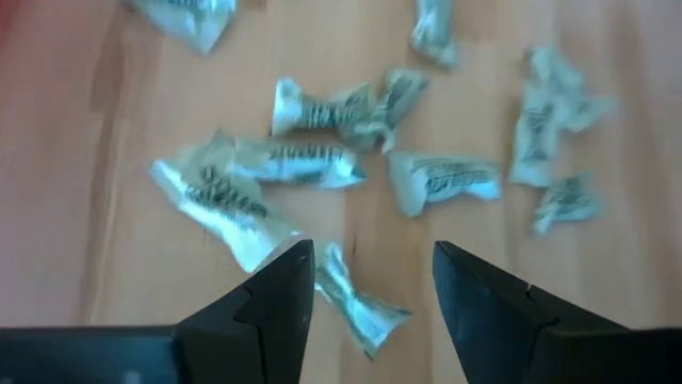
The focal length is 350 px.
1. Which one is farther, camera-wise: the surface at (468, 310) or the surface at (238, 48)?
surface at (238, 48)
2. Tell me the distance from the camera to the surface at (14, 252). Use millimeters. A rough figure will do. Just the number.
124
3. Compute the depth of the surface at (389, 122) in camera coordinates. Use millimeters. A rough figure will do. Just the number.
159
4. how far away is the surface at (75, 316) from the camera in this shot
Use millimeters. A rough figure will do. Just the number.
125
